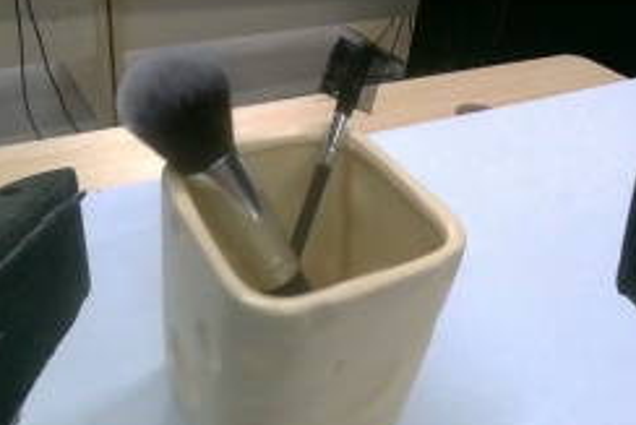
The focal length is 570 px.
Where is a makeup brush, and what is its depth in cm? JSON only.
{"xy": [173, 92], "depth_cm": 16.5}
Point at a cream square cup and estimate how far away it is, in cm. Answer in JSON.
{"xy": [293, 366], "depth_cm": 15.6}
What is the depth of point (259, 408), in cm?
16.8
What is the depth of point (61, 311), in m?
0.083
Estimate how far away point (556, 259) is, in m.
0.339
